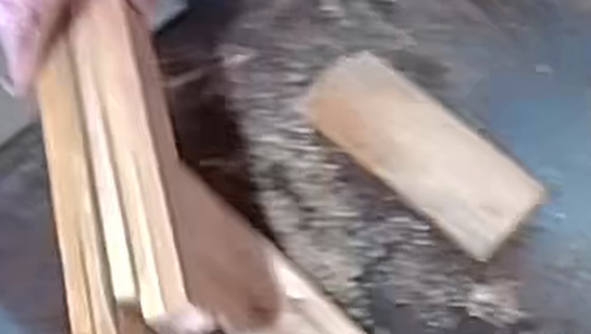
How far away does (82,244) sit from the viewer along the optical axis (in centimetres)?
59.5

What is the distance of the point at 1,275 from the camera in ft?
2.33

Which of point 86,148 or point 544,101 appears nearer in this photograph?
point 86,148

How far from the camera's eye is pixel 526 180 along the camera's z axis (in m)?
0.68

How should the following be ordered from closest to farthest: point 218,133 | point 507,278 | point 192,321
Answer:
point 192,321 → point 507,278 → point 218,133

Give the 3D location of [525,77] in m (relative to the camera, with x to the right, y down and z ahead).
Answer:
(0.176, -0.069, 0.731)

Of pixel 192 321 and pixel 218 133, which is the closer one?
pixel 192 321

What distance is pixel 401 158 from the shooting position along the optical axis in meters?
0.71

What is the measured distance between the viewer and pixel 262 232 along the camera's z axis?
70.2cm

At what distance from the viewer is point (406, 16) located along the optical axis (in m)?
0.77

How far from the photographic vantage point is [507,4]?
2.517 ft

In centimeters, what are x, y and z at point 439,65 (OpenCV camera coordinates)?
(11.0, -7.7, 73.9)

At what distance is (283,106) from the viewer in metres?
0.75

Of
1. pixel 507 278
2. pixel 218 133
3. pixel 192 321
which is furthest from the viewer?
pixel 218 133

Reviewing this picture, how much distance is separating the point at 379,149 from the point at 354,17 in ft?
0.42

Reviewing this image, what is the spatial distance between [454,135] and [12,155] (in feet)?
1.08

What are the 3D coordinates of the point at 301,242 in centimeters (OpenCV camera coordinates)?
(0.5, 5.4, 69.8)

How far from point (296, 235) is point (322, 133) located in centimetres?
8.4

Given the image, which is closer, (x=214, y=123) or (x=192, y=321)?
(x=192, y=321)

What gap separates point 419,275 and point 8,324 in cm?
28.7

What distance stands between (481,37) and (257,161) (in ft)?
0.65

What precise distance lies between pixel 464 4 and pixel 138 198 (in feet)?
1.05

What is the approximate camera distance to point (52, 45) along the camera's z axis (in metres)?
0.67
